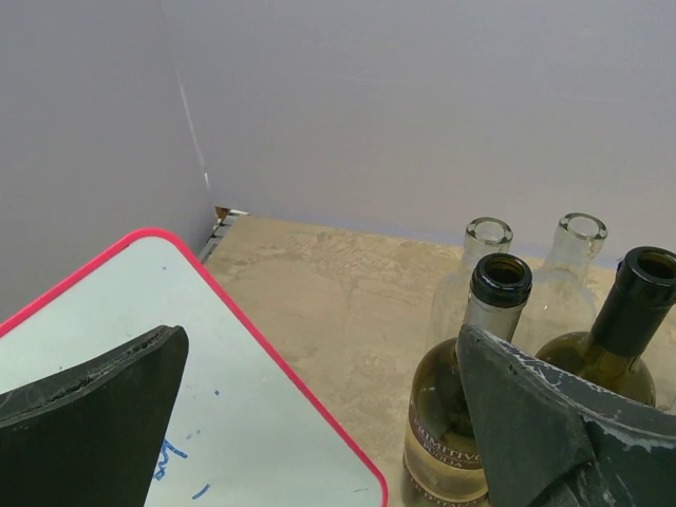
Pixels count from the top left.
the point at (305, 55) depth ... 21.7 inches
more distant of the point at (458, 420) / the point at (131, 104) ... the point at (131, 104)
estimated depth of the point at (290, 85) ... 23.0 inches
the point at (660, 133) camera depth ... 19.2 inches
the point at (305, 55) to the point at (131, 104) dist ... 8.6 inches
the point at (573, 360) depth from viewpoint ... 10.6 inches
